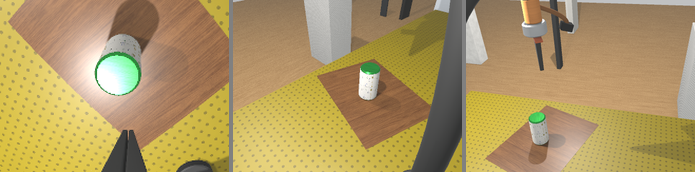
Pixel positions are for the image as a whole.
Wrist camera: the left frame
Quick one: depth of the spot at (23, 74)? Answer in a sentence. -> The camera sees the spot at (23, 74) at a depth of 51.6 cm.
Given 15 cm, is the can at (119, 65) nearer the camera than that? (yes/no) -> no
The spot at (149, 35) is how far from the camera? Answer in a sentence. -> The distance from the camera to the spot at (149, 35) is 46.1 cm.
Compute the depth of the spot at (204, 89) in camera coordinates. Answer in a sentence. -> The depth at the spot at (204, 89) is 49.4 cm.
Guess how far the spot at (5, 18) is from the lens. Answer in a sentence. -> The depth of the spot at (5, 18) is 47.2 cm.
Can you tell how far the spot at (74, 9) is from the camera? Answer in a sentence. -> The camera's distance to the spot at (74, 9) comes out to 45.4 cm.
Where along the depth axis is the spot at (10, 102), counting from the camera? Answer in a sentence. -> From where the picture was taken, the spot at (10, 102) is about 54.6 cm away.
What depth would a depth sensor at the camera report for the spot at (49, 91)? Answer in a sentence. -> The spot at (49, 91) lies at roughly 52.5 cm from the camera.
